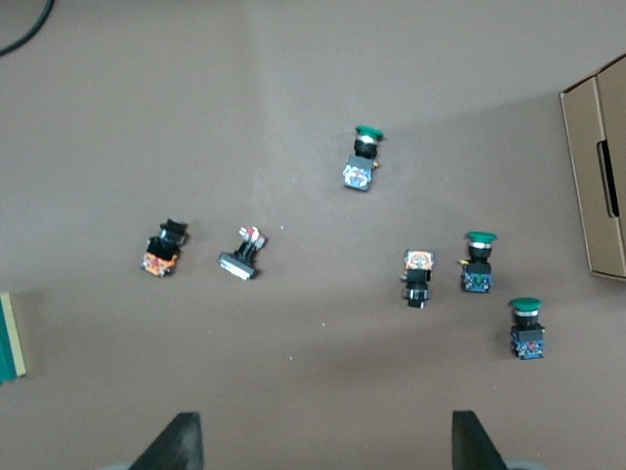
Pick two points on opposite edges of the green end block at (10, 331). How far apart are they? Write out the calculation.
True size ≈ 11.3 cm
Edges: (10, 299), (10, 379)
Size in the image = 379 − 299 = 80 px
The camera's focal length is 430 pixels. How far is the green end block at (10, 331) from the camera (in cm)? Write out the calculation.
Distance from the camera = focal length × true size / size in the image = 430 × 11.3 / 80 = 60.7 cm
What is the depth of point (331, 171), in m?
0.581
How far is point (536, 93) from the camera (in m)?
0.561
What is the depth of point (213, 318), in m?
0.607
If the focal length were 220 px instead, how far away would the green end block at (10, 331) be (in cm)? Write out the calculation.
Distance from the camera = focal length × true size / size in the image = 220 × 11.3 / 80 = 31.1 cm
